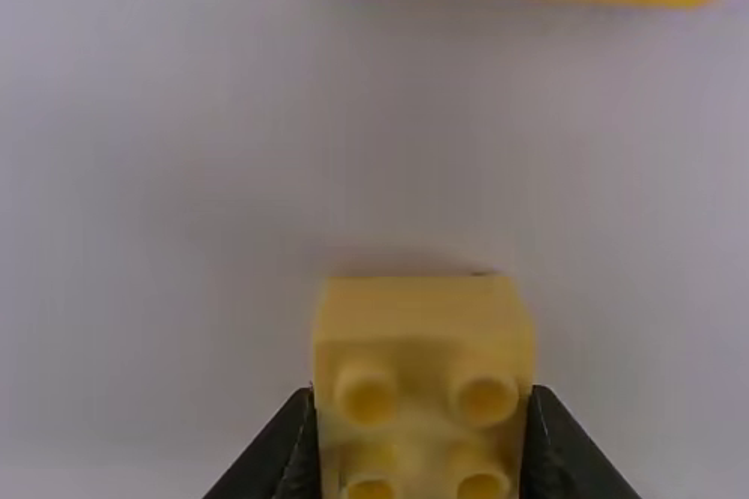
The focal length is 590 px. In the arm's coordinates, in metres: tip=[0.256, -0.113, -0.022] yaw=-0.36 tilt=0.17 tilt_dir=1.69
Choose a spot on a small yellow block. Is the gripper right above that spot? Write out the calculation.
Small yellow block: pixel (423, 316)
Where the gripper would land: (413, 423)
Gap right in the image ≈ 0.002 m
Gap up in the image ≈ 0.021 m
Image right, in the arm's axes = (cos(yaw), sin(yaw)) = (cos(-0.36), sin(-0.36)) = (0.936, -0.352)
Image up, in the arm's axes = (-sin(yaw), cos(yaw)) = (0.352, 0.936)
Move = gap right * image right + gap up * image up = 0.002 * (0.936, -0.352) + 0.021 * (0.352, 0.936) = (0.009, 0.019) m
Target = tip + move = (0.256, -0.113) + (0.009, 0.019) = (0.265, -0.094) m
Length of the move = sqrt(0.009^2 + 0.019^2) = 0.021 m
Lined up (within 0.02 m)? 0.021 >= 0.02, so no
